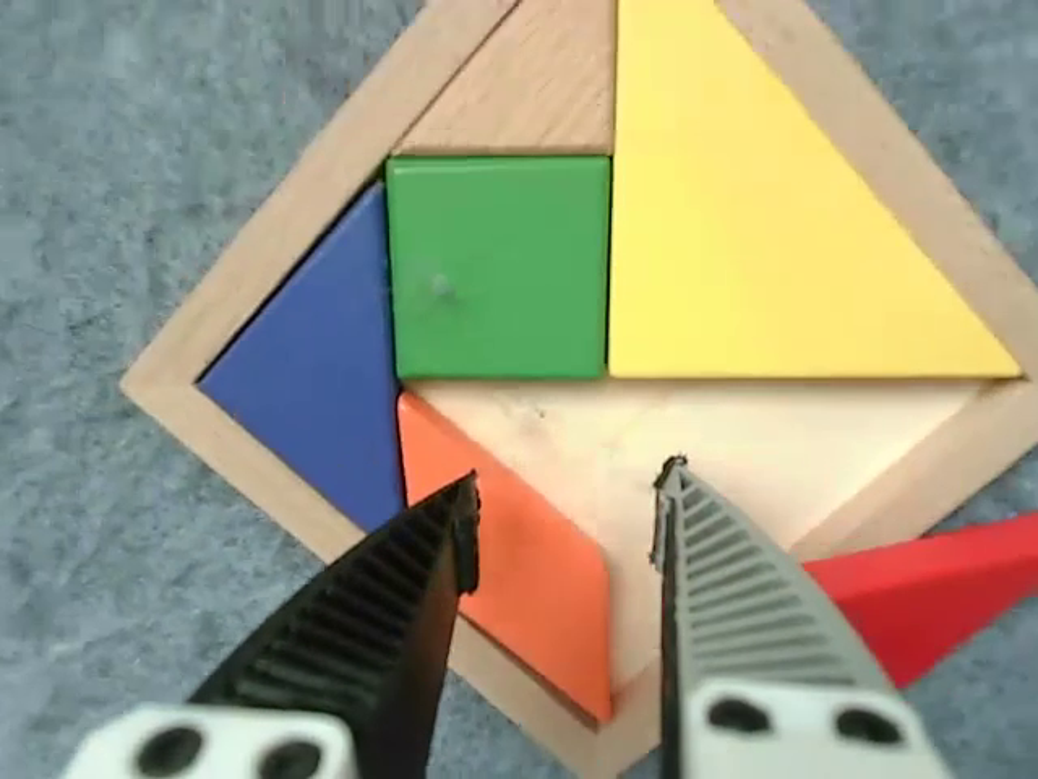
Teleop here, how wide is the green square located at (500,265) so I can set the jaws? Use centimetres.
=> 3.5 cm
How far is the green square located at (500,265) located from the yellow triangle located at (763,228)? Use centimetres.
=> 4.2 cm
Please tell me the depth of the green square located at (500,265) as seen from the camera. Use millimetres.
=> 117 mm
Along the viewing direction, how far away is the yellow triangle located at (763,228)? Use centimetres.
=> 11.5 cm
